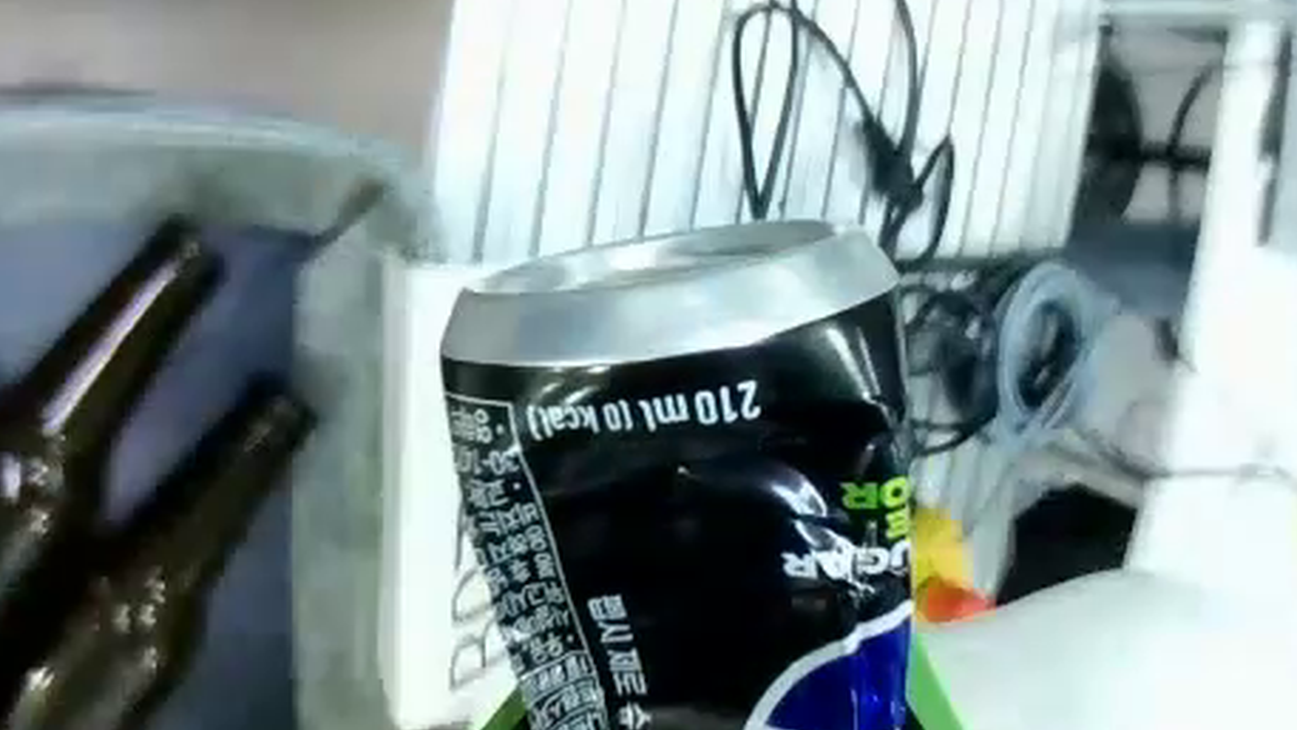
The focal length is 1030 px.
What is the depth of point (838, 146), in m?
0.59
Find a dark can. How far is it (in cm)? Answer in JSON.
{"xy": [676, 407], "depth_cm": 9.4}
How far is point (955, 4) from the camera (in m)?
0.61
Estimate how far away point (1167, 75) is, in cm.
66.9
